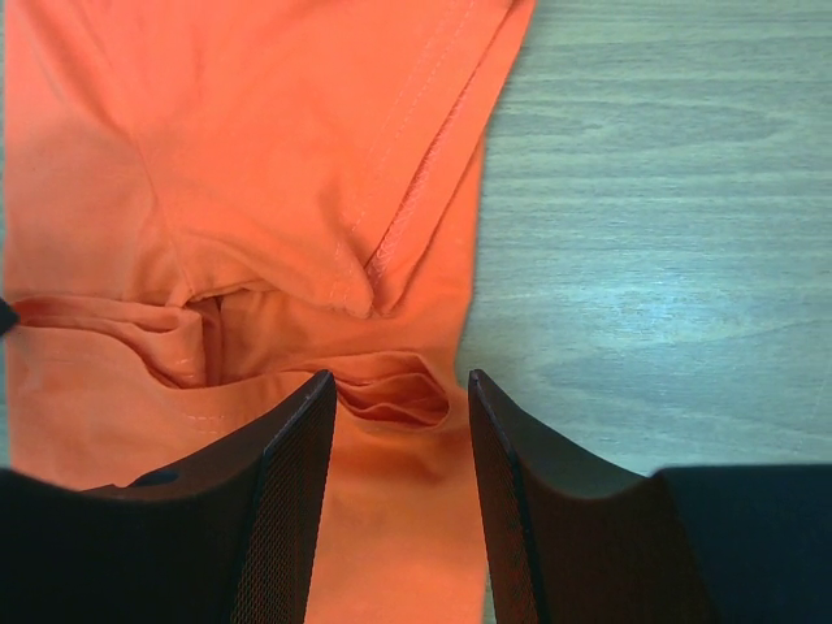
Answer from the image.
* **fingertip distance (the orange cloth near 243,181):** 10.8 cm
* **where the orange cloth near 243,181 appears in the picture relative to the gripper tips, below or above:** above
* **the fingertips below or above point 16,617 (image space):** above
